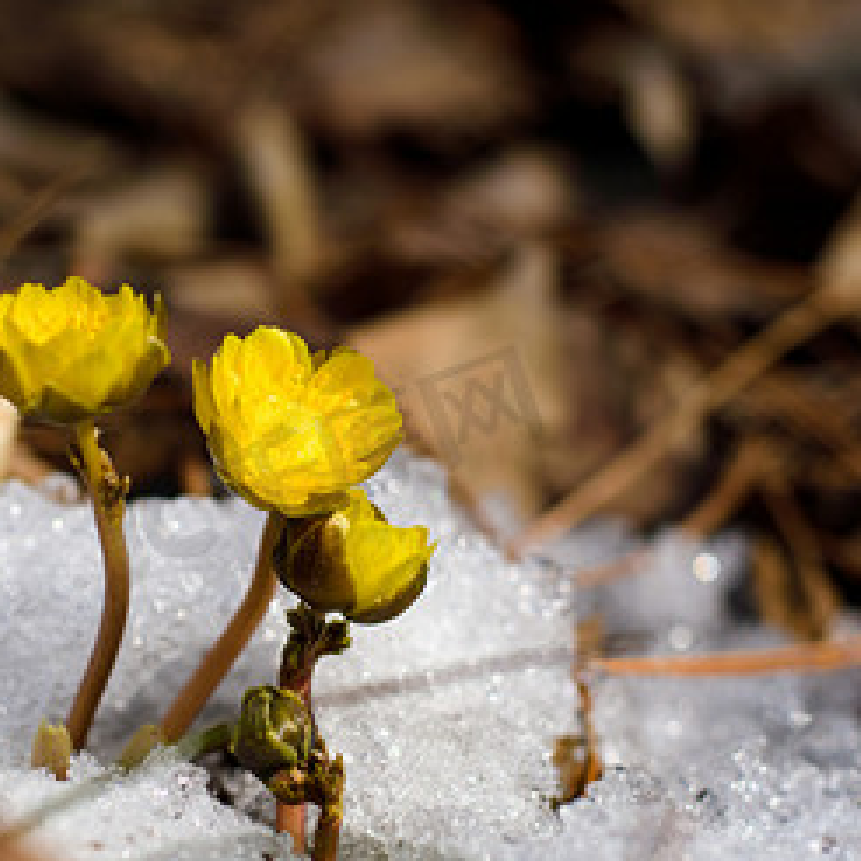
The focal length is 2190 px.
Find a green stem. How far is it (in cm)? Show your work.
Position in the image: (113, 579)
Edge pixels: (82, 747), (96, 425)
Apparent size = √((96 - 82)² + (747 - 425)²) = 322 px
Real size ≈ 4.1 cm
Distance = focal length · real size / apparent size = 2190 · 4.1 / 322 = 27.9 cm
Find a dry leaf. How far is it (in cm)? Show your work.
Position in the image: (481, 376)
Edge pixels: (474, 295), (516, 509)
Apparent size = √((516 - 474)² + (509 - 295)²) = 218 px
Real size ≈ 4.3 cm
Distance = focal length · real size / apparent size = 2190 · 4.3 / 218 = 43.2 cm
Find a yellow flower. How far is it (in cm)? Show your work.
Position in the image: (295, 421)
Edge pixels: (194, 379), (386, 460)
Apparent size = √((386 - 194)² + (460 - 379)²) = 208 px
Real size ≈ 2.6 cm
Distance = focal length · real size / apparent size = 2190 · 2.6 / 208 = 27.4 cm
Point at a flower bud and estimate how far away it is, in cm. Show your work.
Position in the image: (355, 561)
Edge pixels: (274, 551), (425, 572)
Apparent size = √((425 - 274)² + (572 - 551)²) = 152 px
Real size ≈ 1.8 cm
Distance = focal length · real size / apparent size = 2190 · 1.8 / 152 = 25.9 cm
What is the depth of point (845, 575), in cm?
41.5
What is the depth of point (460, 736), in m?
0.310
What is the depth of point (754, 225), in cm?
53.7
